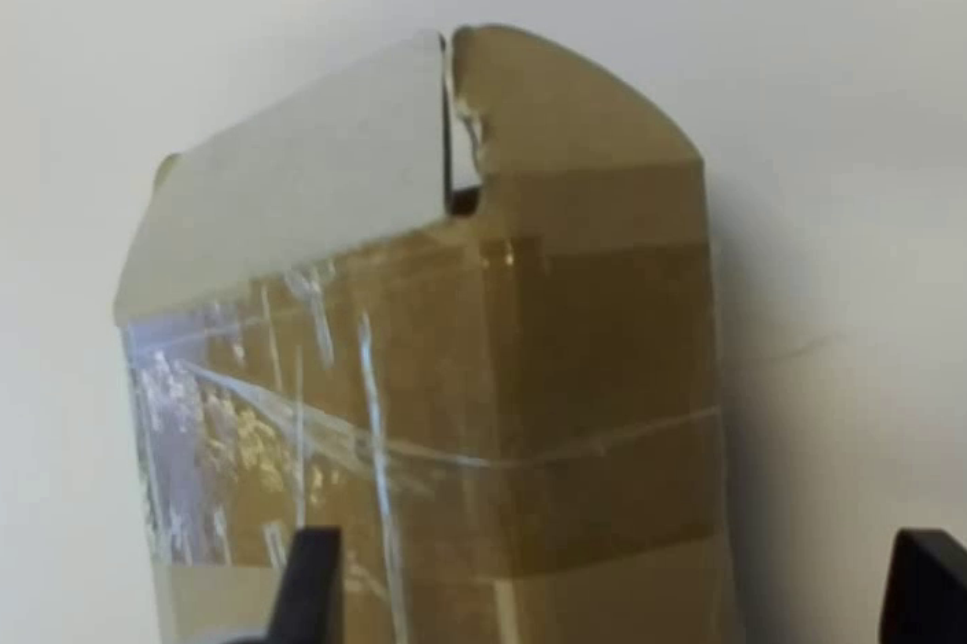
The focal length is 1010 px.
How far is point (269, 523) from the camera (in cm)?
20.4
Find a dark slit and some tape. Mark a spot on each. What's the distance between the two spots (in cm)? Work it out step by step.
Dark slit: pixel (466, 201), depth ~ 17.1 cm
Tape: pixel (360, 365), depth ~ 18.1 cm
Difference across the image ~ 3.3 cm
Depth difference = 18.1 - 17.1 = 1.0 cm
Straight-line distance = sqrt(difference across the image**2 + depth difference**2) = sqrt(3.3**2 + 1.0**2) = 3.4 cm
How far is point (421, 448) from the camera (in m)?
0.17
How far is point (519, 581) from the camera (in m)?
0.17
